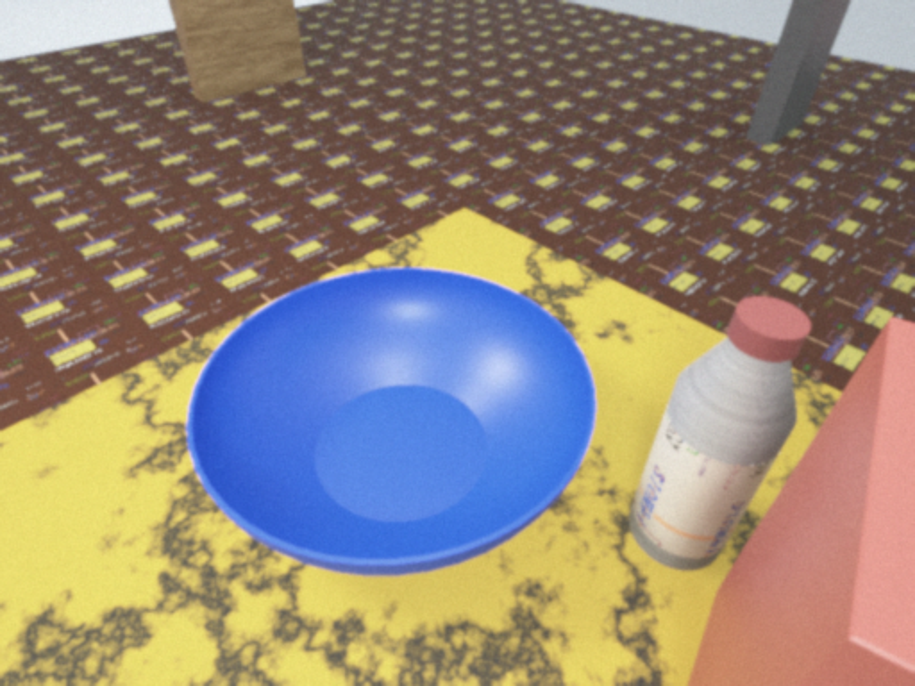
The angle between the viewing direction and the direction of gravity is 49 degrees.
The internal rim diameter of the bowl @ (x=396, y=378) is 9.4 in.
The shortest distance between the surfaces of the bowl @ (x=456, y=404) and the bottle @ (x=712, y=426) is 1.3 in.
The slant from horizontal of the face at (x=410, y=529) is 28 degrees.
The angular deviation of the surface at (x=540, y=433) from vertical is 51 degrees.
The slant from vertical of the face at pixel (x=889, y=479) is 90 degrees.
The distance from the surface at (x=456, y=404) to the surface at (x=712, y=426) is 7.9 in.
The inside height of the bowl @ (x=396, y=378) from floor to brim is 2.6 in.
